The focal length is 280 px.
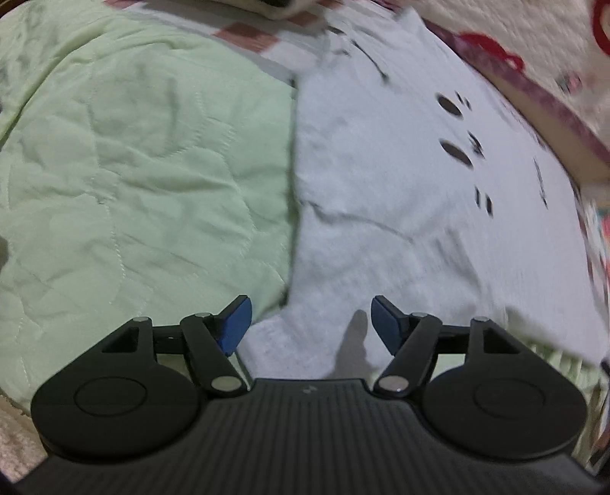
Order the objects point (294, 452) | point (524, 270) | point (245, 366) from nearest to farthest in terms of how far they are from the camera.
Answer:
point (294, 452) < point (245, 366) < point (524, 270)

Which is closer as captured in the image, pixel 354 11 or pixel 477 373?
pixel 477 373

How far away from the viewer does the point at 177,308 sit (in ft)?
0.51

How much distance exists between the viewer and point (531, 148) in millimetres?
503

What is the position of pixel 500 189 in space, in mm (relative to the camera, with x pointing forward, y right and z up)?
(334, 275, 65)

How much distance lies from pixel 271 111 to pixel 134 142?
0.381ft

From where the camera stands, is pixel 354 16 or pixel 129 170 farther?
pixel 354 16

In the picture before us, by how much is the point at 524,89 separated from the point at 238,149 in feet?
2.43

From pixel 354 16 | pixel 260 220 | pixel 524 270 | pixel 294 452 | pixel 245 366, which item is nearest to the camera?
pixel 294 452

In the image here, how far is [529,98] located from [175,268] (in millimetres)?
830

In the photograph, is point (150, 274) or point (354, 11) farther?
point (354, 11)

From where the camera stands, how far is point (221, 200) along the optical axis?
0.19 m

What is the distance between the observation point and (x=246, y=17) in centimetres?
31.7

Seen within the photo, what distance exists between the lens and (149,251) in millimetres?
164

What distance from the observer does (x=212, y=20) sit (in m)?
0.30

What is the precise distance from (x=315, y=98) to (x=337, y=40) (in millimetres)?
217

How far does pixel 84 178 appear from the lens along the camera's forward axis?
6.41 inches

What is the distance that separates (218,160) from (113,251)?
100 millimetres

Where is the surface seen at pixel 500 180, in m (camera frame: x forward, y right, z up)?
(0.344, 0.284, 0.080)

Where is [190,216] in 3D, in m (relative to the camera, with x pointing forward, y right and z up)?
(0.181, -0.079, 0.013)

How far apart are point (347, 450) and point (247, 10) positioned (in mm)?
466

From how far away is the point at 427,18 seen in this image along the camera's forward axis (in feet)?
1.65

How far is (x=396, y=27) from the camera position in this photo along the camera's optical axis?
1.578 feet
